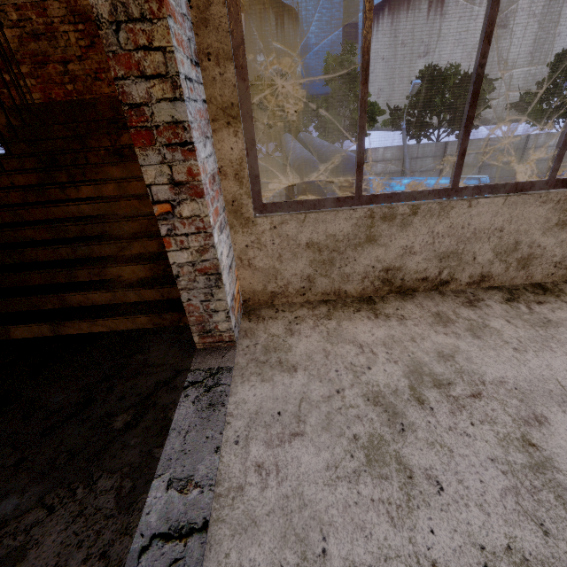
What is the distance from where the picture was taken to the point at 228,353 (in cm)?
204

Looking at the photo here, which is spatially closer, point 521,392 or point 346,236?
point 521,392

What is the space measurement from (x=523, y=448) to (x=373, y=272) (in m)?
1.44

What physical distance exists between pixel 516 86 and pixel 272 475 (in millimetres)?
102903

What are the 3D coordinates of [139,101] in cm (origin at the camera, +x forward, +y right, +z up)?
(133, -68, 85)

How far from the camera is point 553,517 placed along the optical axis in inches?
44.1

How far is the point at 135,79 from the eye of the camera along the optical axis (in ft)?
4.23

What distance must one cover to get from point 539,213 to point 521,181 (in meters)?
0.33

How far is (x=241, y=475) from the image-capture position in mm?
1344

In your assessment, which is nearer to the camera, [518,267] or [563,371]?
[563,371]

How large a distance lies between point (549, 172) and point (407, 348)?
168cm

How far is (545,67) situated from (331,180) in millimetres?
103430

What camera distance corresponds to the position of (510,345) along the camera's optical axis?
192 cm

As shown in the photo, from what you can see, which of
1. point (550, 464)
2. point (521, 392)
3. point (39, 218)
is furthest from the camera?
point (39, 218)

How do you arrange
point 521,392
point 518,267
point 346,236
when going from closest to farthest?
point 521,392 → point 346,236 → point 518,267

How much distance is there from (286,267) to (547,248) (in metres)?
2.18

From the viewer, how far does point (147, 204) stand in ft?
9.34

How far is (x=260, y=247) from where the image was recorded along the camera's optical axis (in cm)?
228

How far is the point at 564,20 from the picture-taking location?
6631cm

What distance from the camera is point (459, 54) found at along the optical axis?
68.8 meters

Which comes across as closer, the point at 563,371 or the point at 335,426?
the point at 335,426

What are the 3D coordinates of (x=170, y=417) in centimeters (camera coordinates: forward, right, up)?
(162, -65, -77)

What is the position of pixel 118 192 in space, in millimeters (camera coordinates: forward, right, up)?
(2973, -1733, 952)
